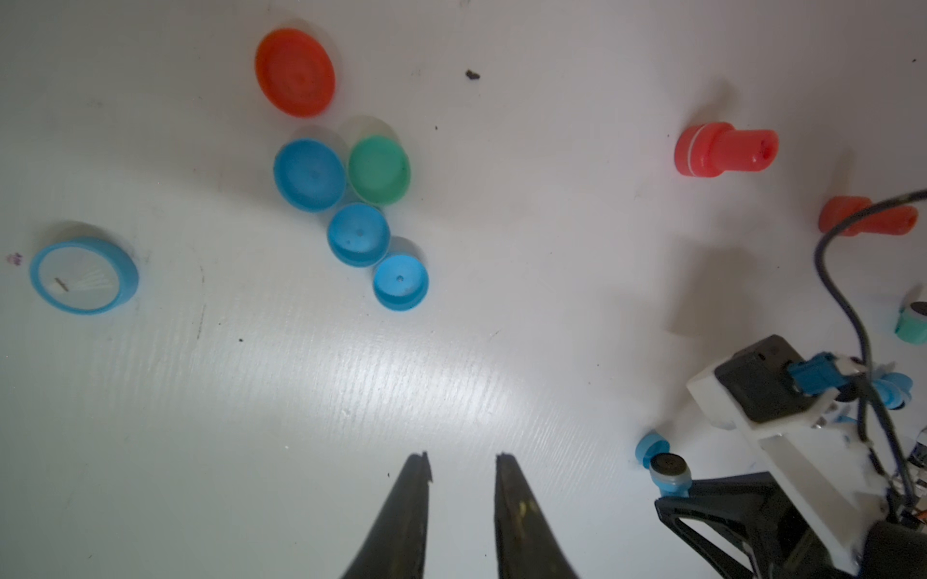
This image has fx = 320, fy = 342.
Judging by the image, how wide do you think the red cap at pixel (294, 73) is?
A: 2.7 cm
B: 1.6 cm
A
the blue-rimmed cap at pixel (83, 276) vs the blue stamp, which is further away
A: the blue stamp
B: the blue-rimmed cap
A
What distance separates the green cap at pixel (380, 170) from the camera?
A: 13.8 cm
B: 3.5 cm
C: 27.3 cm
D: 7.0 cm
A
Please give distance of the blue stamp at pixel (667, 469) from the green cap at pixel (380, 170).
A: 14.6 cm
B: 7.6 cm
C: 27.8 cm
C
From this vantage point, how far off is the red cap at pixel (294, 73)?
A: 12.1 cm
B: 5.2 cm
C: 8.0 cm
A
